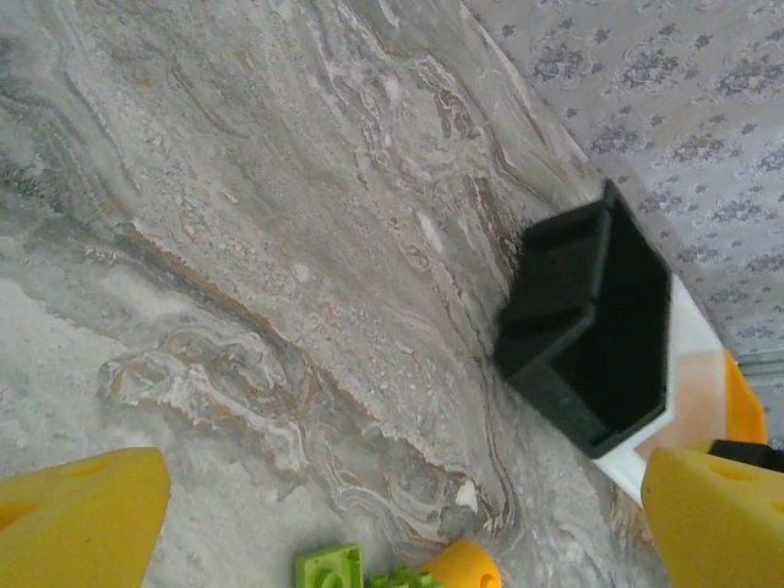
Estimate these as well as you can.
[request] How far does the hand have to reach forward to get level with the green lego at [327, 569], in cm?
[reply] about 8.0 cm
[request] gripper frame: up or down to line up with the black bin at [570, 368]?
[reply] down
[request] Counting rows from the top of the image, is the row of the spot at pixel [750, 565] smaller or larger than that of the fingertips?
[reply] larger
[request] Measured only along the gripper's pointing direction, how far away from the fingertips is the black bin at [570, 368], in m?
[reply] about 0.279 m
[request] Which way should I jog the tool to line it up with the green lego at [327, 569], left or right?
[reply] left
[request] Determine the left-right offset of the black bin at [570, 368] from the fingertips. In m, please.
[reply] right: 0.144 m
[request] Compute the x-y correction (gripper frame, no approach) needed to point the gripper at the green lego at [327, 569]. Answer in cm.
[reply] left: 3.6 cm, down: 14.5 cm
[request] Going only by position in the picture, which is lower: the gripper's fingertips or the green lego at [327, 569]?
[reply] the green lego at [327, 569]
